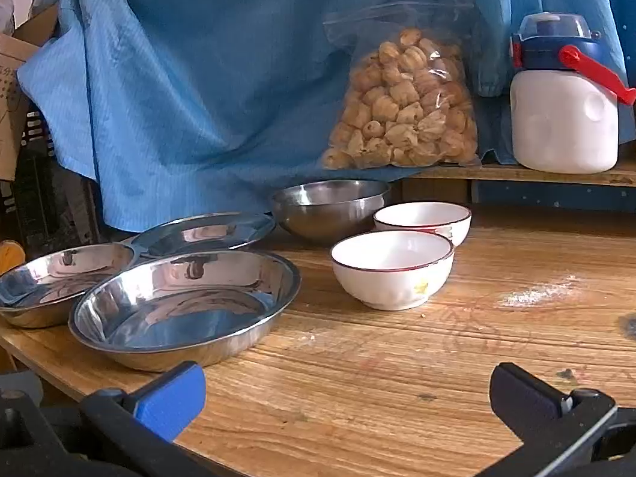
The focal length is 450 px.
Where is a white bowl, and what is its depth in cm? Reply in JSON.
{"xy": [376, 276], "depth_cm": 28.0}
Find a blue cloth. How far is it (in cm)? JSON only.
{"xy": [190, 83], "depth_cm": 55.9}
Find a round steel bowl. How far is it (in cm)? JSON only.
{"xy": [56, 284], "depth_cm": 37.1}
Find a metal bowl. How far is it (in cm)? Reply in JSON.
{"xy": [203, 308], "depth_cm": 31.1}
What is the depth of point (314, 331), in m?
0.288
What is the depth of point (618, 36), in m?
0.409
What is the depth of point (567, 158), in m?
0.375
